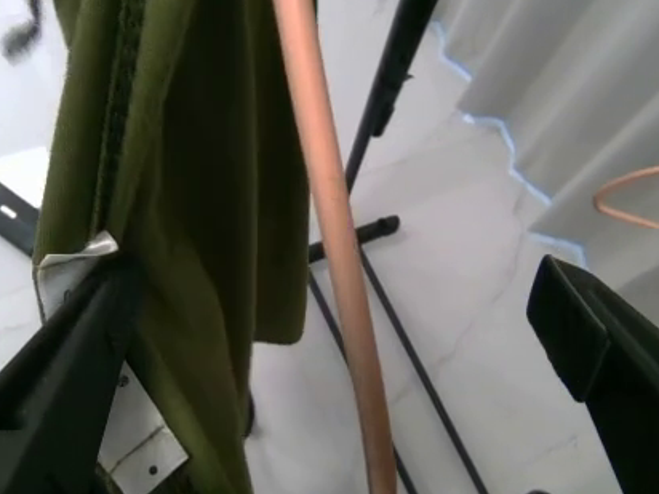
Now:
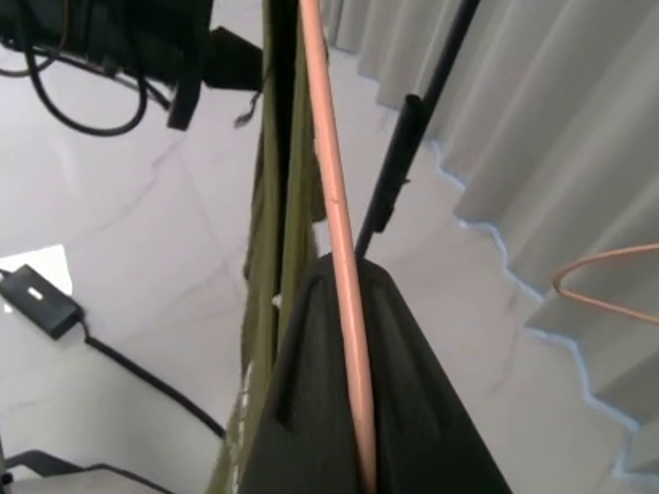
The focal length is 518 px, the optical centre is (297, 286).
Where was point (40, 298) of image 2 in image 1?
[14, 215]
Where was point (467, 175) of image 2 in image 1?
[474, 63]
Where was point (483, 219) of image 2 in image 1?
[490, 114]
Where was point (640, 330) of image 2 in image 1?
[653, 236]
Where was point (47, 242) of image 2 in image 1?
[15, 153]
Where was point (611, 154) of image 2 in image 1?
[642, 37]
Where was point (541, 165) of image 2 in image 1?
[559, 51]
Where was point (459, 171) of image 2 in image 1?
[465, 59]
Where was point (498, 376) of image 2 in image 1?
[499, 284]
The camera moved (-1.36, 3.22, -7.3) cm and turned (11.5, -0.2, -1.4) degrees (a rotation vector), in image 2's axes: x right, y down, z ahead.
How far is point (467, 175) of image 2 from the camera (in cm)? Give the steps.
Match in image 1: (474, 63)
Lens distortion: small
Without the rotation = (474, 63) rotated by (-11.5, 0.2, 1.4) degrees = (469, 182)
Parallax in y = 182 − 175 = 7 px, too small to triangulate
Depth ≈ 166.7 cm
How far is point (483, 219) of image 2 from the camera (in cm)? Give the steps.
Match in image 1: (490, 114)
Lens distortion: small
Without the rotation = (490, 114) rotated by (-11.5, 0.2, 1.4) degrees = (486, 228)
Parallax in y = 228 − 219 = 9 px, too small to triangulate
Depth ≈ 160.5 cm
